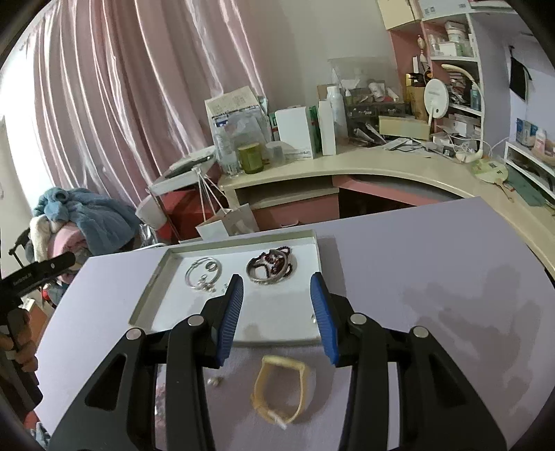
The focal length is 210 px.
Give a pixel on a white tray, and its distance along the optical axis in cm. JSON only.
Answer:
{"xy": [152, 295], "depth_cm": 32.0}

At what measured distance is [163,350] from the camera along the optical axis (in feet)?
0.21

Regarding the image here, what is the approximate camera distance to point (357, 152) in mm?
702

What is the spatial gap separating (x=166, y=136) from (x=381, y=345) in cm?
114.9

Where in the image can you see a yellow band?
[279, 388]

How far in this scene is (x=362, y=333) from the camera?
0.07m

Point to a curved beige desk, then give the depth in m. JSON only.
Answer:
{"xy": [381, 166], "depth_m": 0.578}

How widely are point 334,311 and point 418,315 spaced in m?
0.21

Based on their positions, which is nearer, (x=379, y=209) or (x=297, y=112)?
(x=297, y=112)

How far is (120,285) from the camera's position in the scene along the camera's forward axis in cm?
37.5

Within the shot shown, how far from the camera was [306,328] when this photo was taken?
0.24 meters

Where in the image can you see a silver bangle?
(272, 267)

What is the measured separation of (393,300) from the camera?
0.769ft

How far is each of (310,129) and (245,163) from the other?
0.821 ft

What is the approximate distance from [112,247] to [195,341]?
1.14m

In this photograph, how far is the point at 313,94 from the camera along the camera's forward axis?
86.9 centimetres

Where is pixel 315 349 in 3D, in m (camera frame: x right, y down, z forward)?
(0.044, 0.141, 0.213)

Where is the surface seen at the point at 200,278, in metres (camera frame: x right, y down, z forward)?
(-0.132, 0.091, 0.347)

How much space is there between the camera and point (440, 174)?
47.3 cm

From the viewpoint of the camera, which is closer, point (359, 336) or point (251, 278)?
point (359, 336)

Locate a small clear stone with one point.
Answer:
(313, 317)

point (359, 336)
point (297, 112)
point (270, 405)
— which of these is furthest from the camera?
point (297, 112)
